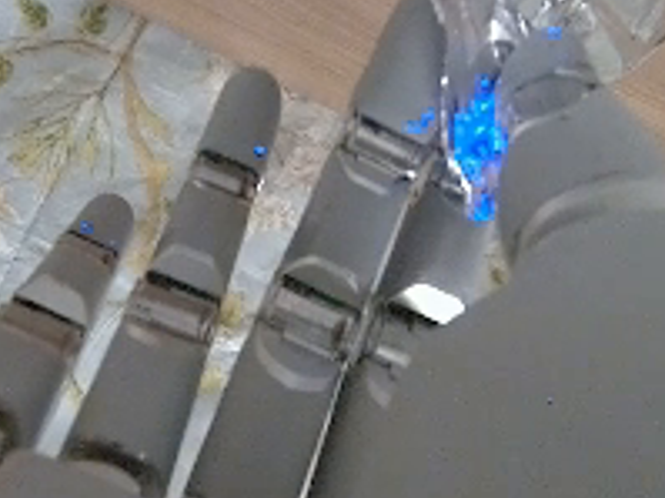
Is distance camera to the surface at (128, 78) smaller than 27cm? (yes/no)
no
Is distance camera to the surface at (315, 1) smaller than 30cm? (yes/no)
no
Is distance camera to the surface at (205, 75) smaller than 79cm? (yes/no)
yes
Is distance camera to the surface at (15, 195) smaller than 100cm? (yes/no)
yes
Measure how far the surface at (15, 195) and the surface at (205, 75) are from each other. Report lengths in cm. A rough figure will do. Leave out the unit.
16
